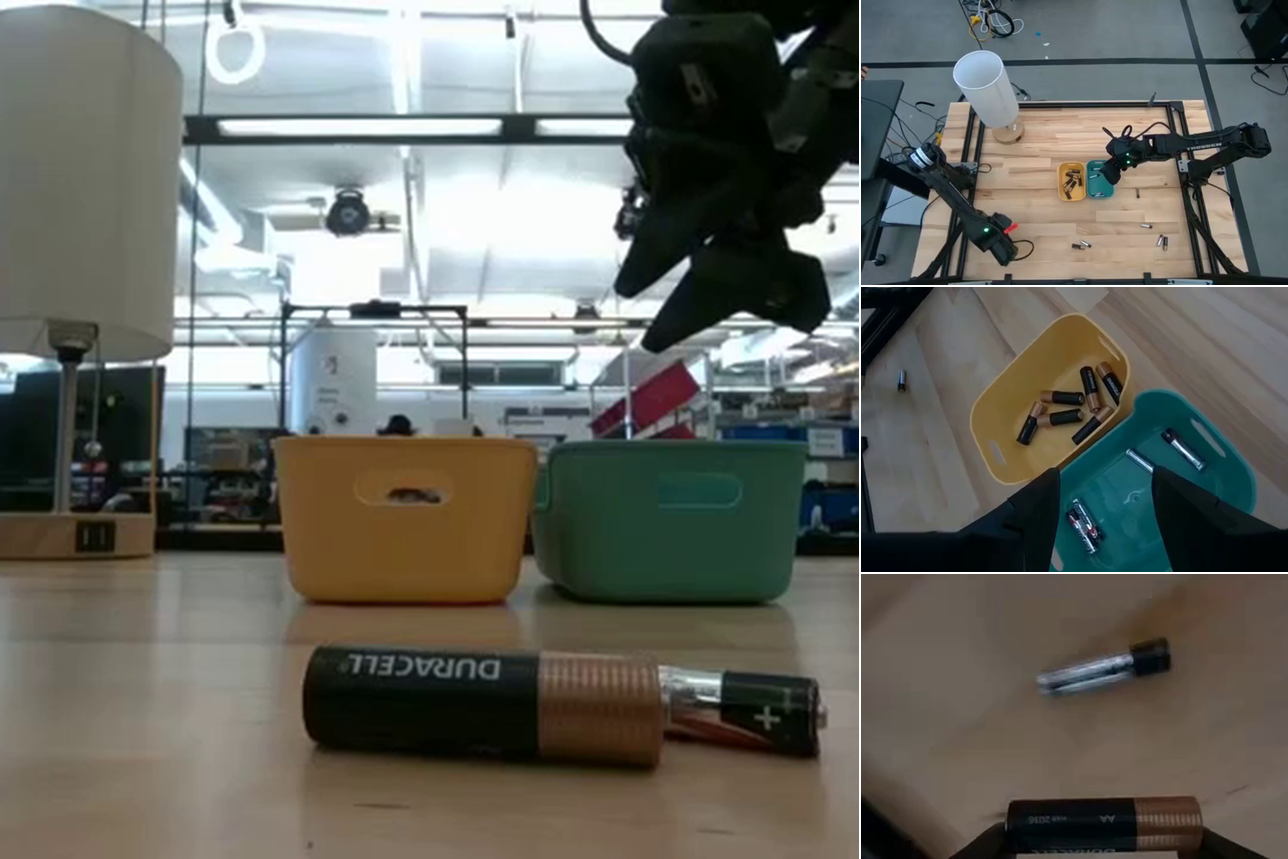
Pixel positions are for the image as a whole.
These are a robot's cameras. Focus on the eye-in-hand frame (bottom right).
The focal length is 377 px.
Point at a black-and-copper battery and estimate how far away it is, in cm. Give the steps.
Pixel: (1103, 826)
Opposite edges: (1005, 827), (1202, 823)
Size in the image = √((1202 − 1005)² + (827 − 823)²) = 197 px
Actual size ≈ 4.8 cm
Distance = focal length × actual size / size in the image = 377 × 4.8 / 197 = 9.2 cm
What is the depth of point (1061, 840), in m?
0.092
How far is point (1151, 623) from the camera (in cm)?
11.9
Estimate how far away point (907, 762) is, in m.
0.160
